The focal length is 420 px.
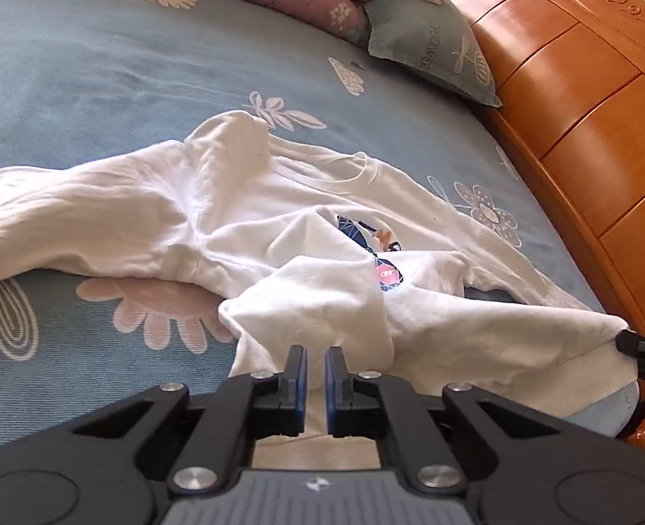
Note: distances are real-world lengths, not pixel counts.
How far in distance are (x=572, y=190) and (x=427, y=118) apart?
0.410m

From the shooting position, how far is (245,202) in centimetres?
39.1

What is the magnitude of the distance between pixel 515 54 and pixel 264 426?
4.170 ft

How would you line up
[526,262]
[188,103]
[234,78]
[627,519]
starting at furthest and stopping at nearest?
[526,262] > [234,78] > [188,103] > [627,519]

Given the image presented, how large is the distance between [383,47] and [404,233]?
60.1 centimetres

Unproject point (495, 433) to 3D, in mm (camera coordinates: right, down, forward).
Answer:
(34, 33, 71)

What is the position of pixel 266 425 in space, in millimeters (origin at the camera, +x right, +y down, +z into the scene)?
(-14, 42, 101)

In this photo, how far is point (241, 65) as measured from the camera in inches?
22.25

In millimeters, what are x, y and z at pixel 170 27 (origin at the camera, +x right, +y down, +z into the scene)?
(-234, -362, 536)

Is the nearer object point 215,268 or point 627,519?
point 627,519

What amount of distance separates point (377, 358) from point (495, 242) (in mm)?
405

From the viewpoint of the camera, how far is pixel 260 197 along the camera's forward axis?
1.336ft

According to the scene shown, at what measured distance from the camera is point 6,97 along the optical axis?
29.4 cm

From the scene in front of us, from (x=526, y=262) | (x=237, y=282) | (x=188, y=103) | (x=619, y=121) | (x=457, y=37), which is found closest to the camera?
(x=237, y=282)

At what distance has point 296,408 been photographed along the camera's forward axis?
0.103 m

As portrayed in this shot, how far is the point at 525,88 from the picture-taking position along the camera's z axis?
990 mm

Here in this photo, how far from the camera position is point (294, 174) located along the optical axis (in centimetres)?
45.5

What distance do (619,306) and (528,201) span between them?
0.327 metres

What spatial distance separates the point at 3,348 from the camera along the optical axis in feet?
0.638

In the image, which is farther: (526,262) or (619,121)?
(619,121)

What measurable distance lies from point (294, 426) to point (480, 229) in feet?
1.748

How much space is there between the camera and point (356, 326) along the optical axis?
0.246m

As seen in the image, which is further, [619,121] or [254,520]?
[619,121]
